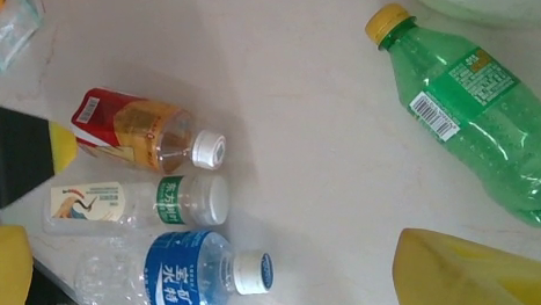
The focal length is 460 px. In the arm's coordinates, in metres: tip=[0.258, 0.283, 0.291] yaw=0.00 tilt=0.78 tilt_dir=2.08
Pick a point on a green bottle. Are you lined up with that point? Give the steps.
Green bottle: at (475, 107)
Where the gripper would land if it went straight down: (372, 198)
Error right in the image ≈ 0.067 m
Error up in the image ≈ 0.056 m
Image right, in the arm's axes = (cos(yaw), sin(yaw)) = (cos(0.00), sin(0.00)) = (1.000, 0.000)
Image up, in the arm's axes = (-sin(yaw), cos(yaw)) = (0.000, 1.000)
Move = error right × image right + error up × image up = 0.067 × (1.000, 0.000) + 0.056 × (0.000, 1.000) = (0.067, 0.056) m
Target = tip + move = (0.258, 0.283) + (0.067, 0.056) = (0.325, 0.339) m
Length of the move = √(0.067² + 0.056²) = 0.087 m
Lined up (within 0.02 m)? 0.087 ≥ 0.02, so no
